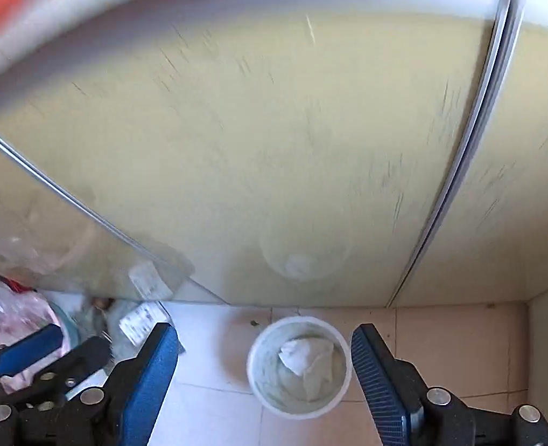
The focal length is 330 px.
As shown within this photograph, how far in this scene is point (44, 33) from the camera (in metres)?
0.108

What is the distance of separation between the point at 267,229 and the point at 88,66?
0.224 meters

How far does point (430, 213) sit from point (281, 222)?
0.138 metres

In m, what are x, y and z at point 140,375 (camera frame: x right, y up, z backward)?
(-0.037, -0.041, -0.078)

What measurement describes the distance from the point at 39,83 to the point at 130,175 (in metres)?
0.111

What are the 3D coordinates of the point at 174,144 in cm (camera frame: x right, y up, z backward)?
(-6.4, 5.2, -20.4)

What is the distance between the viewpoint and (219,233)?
0.338 m

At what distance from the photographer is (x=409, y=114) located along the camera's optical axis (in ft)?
0.547

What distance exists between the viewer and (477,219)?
0.270 meters

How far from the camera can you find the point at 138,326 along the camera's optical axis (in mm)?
652

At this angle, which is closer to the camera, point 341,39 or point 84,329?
point 341,39

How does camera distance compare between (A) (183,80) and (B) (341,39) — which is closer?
(B) (341,39)

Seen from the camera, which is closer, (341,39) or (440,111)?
(341,39)

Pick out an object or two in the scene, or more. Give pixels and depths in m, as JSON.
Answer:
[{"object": "crumpled white tissue", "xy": [307, 358], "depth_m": 0.585}, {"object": "white round bin", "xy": [258, 366], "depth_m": 0.530}]

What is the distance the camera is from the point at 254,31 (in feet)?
0.414

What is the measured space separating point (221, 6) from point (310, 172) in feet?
0.447

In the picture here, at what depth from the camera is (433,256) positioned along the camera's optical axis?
1.187 ft

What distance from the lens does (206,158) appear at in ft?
0.718
